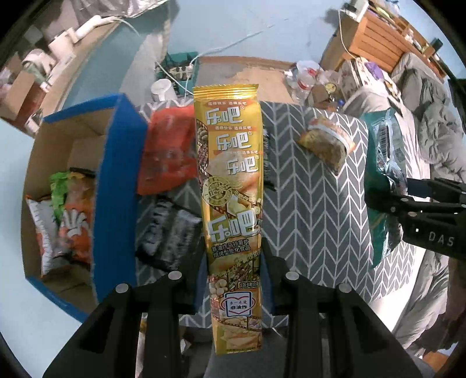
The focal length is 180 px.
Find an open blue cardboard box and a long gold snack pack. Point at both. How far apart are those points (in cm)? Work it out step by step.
Open blue cardboard box: at (116, 186), depth ~ 18.6 cm
Long gold snack pack: at (230, 180), depth ~ 9.3 cm
Gap across the image ~ 13.8 cm
Depth gap = 18.6 - 9.3 = 9.3 cm
Distance = sqrt(gap across the image**2 + depth gap**2) = sqrt(13.8**2 + 9.3**2) = 16.6 cm
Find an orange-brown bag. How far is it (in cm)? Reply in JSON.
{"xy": [326, 142], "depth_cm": 23.9}
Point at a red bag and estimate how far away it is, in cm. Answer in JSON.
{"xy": [166, 154], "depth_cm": 23.1}
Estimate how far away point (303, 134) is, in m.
0.265
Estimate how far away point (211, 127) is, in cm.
9.1
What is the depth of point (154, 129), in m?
0.254
